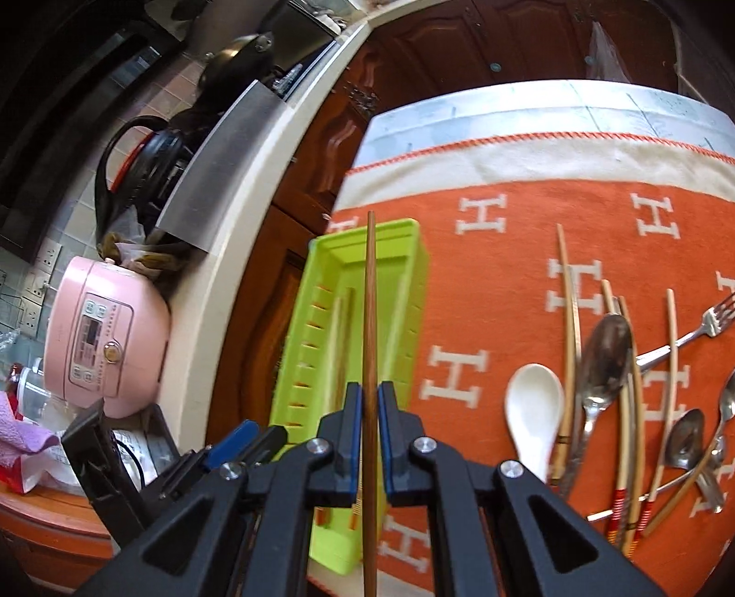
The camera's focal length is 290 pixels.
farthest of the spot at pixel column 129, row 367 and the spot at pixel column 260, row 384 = spot at pixel column 260, row 384
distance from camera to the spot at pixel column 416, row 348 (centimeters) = 22.8
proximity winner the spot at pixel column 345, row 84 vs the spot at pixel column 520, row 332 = spot at pixel column 520, row 332
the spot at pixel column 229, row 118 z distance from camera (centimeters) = 35.3
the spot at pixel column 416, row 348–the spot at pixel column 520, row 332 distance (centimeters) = 8.6
